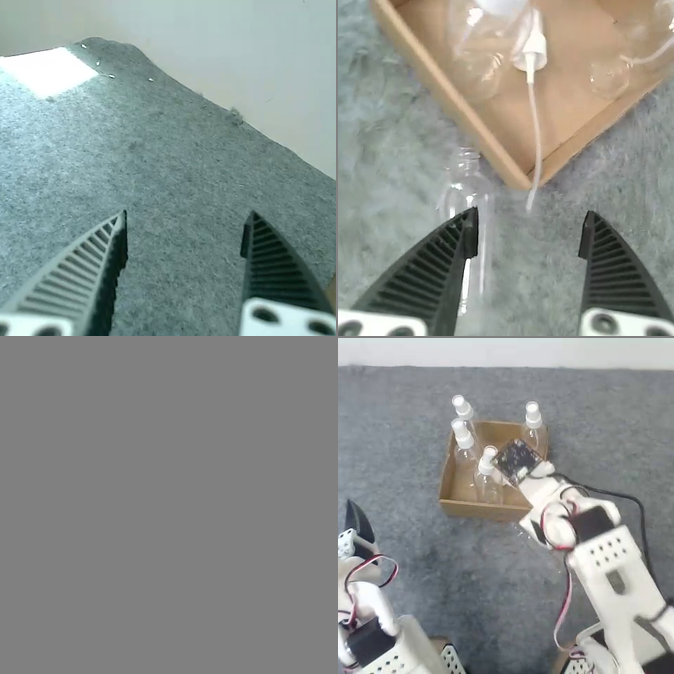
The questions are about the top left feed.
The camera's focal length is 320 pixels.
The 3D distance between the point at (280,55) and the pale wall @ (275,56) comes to 0.9 cm.
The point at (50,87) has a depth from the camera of 42.3 cm.
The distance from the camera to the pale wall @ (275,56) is 47.6 cm.
